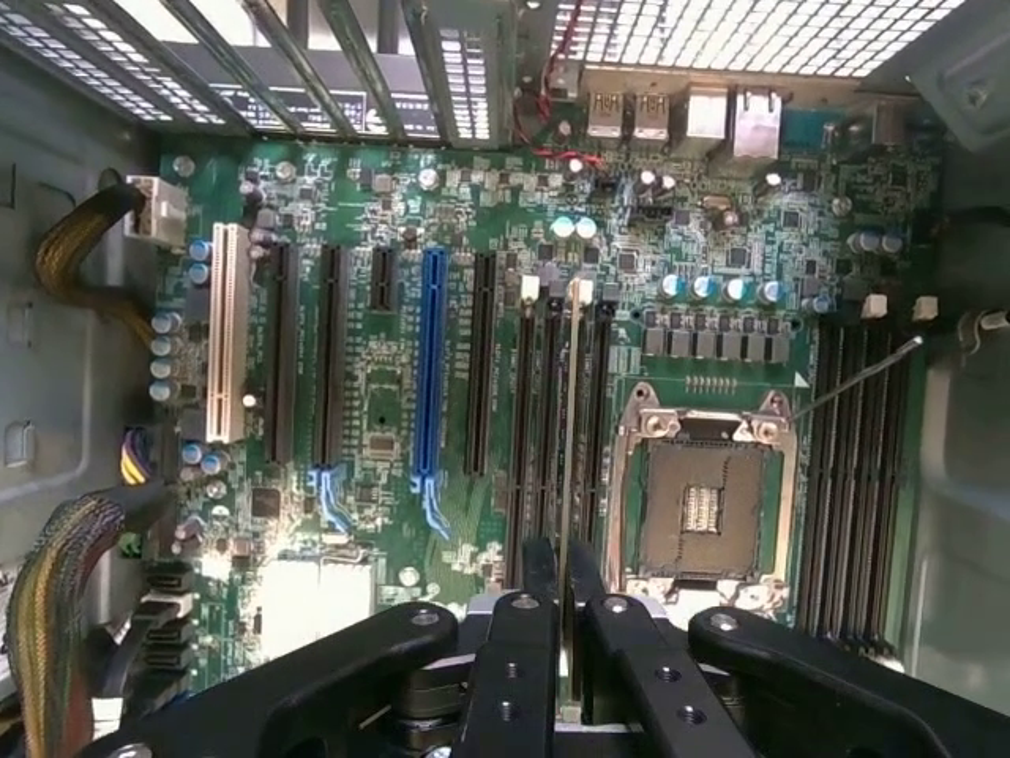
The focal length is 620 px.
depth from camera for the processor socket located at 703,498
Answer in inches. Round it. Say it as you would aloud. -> Ten inches
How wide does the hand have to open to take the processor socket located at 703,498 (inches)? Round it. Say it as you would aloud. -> Two inches
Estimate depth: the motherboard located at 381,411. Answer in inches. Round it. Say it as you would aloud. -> Ten inches
